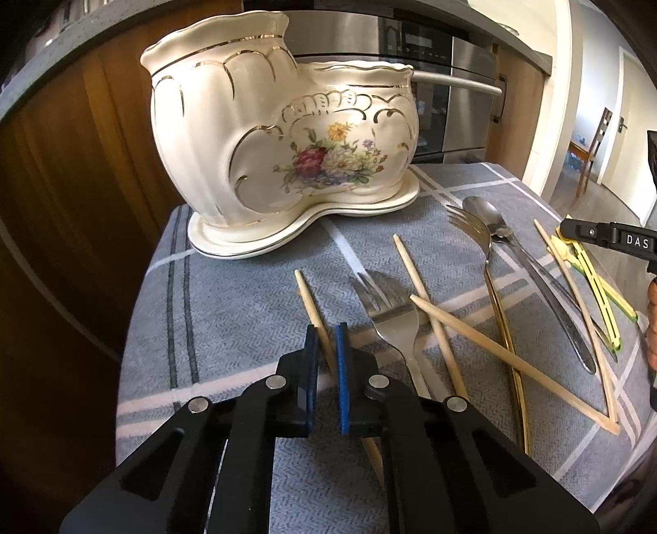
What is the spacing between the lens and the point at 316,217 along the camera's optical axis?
0.547 feet

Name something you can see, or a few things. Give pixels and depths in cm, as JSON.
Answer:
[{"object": "gold fork", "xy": [488, 263], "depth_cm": 15.8}, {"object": "wooden chopstick", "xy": [311, 304], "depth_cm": 14.3}, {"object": "cream floral ceramic utensil holder", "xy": [287, 139], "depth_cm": 11.2}]

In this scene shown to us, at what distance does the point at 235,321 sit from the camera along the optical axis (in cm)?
13.9

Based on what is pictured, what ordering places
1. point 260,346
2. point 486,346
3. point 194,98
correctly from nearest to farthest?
1. point 194,98
2. point 486,346
3. point 260,346

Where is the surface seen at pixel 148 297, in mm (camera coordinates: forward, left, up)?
(153, 134, -19)

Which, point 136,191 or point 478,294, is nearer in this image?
point 478,294

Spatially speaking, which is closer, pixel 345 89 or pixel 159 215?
pixel 345 89

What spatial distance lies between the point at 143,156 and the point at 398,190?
0.312 m

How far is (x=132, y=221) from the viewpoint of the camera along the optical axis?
0.281 m

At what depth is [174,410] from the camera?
0.328 feet

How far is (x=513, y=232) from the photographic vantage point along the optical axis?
0.590 ft

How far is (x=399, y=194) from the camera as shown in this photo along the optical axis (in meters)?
0.176

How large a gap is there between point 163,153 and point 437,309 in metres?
0.170

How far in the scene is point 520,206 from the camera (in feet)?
0.683

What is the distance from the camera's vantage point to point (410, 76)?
0.380ft

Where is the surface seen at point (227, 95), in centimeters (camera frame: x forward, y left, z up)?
(8.4, 4.4, 7.6)

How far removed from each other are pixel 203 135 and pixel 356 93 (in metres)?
0.082

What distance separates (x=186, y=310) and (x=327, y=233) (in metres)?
0.113
